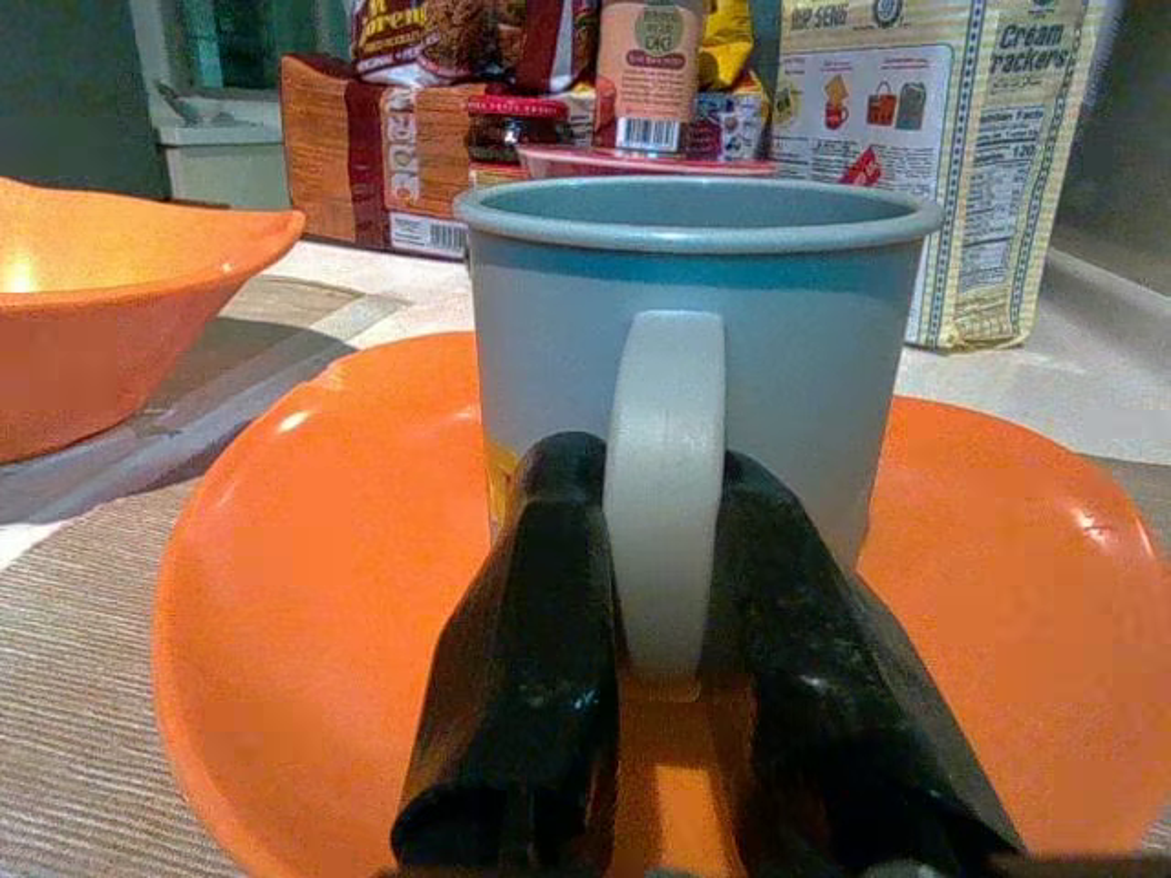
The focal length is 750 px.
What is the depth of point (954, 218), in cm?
33.7
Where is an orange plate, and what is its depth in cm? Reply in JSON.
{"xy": [293, 602], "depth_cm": 14.0}
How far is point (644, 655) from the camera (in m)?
0.084
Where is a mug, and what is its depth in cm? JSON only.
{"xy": [698, 348], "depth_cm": 9.2}
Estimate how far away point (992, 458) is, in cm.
20.4
